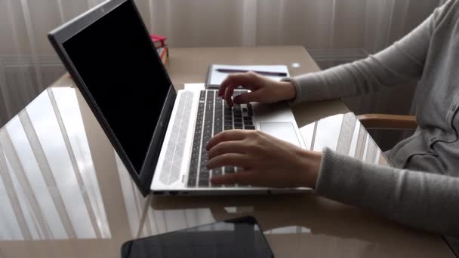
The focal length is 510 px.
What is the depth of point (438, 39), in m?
0.87
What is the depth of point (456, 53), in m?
0.83
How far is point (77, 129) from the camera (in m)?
0.80
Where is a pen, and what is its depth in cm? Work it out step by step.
Pixel: (257, 72)
Endpoints: (216, 69), (286, 74)
Size in pixels = sqrt((286 - 216)^2 + (74 - 69)^2) = 70 px
Physical size: about 14.3 cm
Distance = focal length * physical size / size in pixels = 510 * 14.3 / 70 = 104.2 cm
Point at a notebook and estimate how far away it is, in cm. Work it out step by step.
Pixel: (228, 69)
Endpoints: (207, 75), (288, 69)
Size in pixels = sqrt((288 - 207)^2 + (75 - 69)^2) = 81 px
Physical size: about 16.5 cm
Distance = focal length * physical size / size in pixels = 510 * 16.5 / 81 = 103.9 cm
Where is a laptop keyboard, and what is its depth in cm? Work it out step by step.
Pixel: (211, 127)
Endpoints: (197, 186), (235, 90)
Size in pixels = sqrt((235 - 197)^2 + (186 - 90)^2) = 103 px
Physical size: about 16.2 cm
Distance = focal length * physical size / size in pixels = 510 * 16.2 / 103 = 80.2 cm
